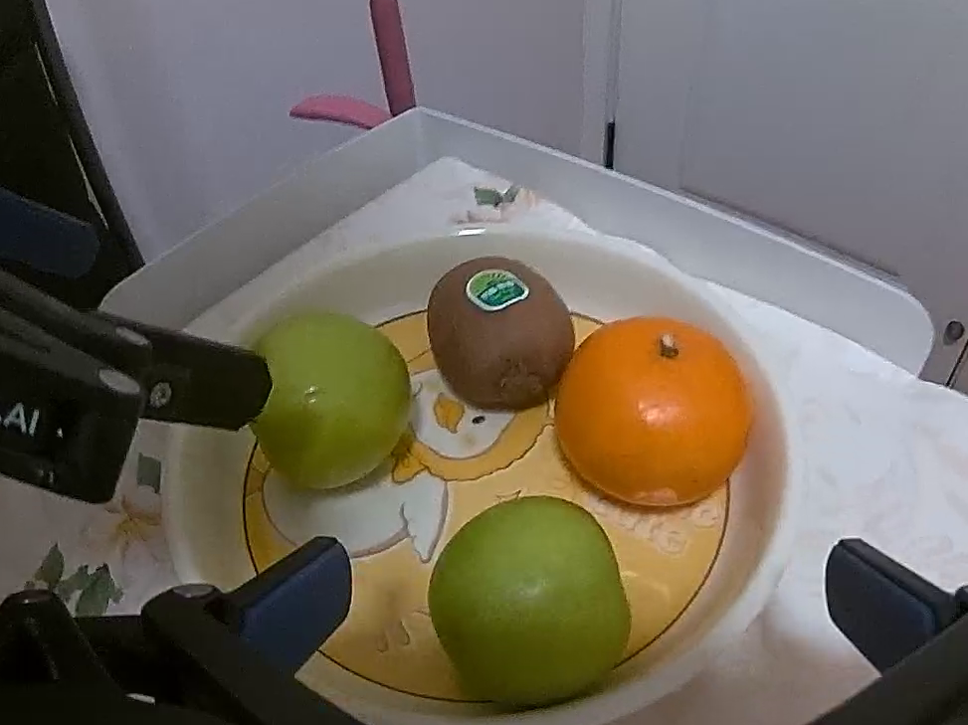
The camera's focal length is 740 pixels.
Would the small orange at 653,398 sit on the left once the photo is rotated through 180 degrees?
yes
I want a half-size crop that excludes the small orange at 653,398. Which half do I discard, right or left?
right
